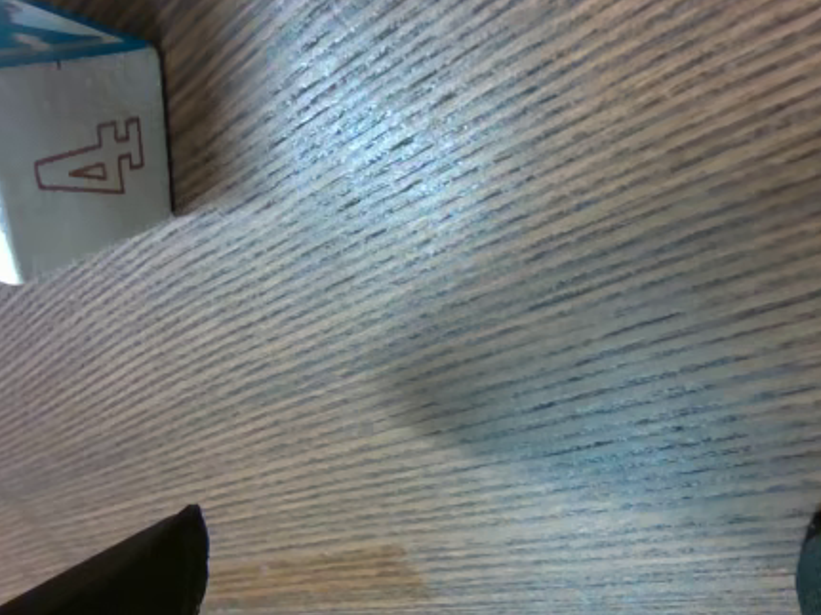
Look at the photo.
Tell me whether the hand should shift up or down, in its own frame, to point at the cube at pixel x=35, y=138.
up
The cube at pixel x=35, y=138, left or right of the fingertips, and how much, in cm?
left: 6.2
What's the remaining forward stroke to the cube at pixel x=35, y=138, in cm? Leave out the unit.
1.2
